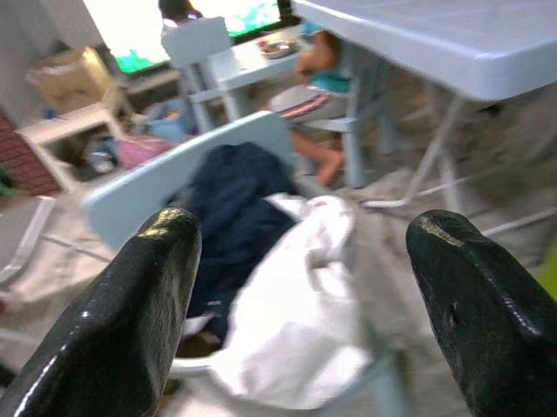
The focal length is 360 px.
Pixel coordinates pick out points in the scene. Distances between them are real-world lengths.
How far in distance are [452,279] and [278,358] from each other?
0.272m

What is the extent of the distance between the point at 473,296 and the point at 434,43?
1.357 ft

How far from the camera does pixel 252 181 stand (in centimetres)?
48.8

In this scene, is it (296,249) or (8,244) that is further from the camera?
(8,244)

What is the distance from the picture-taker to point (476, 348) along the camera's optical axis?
0.228ft

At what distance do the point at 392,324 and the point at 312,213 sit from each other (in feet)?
2.129

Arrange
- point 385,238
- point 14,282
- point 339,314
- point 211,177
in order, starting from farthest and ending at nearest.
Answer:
point 385,238 > point 14,282 > point 211,177 > point 339,314

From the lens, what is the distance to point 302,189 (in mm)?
523

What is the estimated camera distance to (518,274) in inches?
2.56

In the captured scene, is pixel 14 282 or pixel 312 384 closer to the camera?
pixel 312 384

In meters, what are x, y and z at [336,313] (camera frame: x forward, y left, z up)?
(0.316, -0.049, -0.095)

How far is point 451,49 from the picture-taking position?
37.5 centimetres

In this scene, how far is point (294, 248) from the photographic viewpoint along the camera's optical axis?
14.67 inches

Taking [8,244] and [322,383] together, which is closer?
[322,383]

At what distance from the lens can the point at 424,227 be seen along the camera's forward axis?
0.302 ft

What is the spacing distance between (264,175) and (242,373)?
0.265m

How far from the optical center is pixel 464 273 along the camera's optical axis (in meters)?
0.072

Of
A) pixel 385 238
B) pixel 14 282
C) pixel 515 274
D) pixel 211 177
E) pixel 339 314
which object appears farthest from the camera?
pixel 385 238

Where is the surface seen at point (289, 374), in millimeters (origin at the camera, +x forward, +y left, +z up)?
(326, -8, -155)

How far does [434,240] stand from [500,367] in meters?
0.030

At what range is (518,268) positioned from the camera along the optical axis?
0.067 meters

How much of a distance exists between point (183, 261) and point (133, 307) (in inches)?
1.03

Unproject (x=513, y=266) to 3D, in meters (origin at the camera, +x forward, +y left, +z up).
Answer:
(0.068, -0.045, -0.011)
